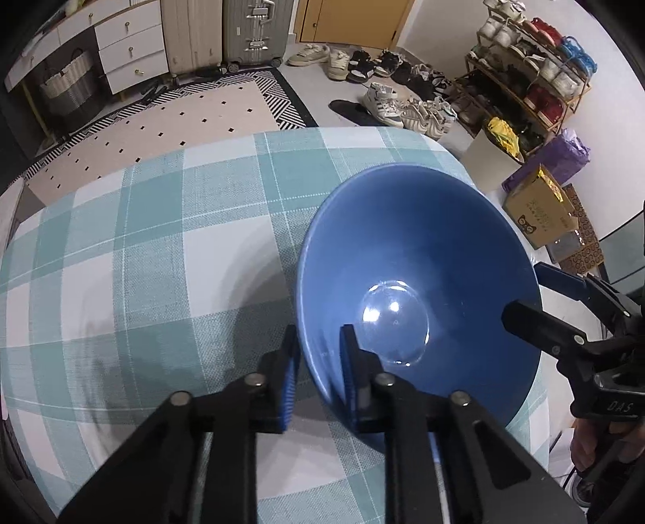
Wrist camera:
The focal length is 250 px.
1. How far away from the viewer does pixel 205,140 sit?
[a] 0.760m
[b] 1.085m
[a]
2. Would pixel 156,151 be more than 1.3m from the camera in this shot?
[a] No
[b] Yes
[a]
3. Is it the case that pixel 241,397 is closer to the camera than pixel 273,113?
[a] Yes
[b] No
[a]
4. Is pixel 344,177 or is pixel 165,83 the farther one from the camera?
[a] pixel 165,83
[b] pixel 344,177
[a]
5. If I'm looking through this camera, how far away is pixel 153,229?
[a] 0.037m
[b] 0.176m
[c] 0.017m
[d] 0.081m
[b]
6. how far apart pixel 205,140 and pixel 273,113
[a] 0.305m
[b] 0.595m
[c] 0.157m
[a]
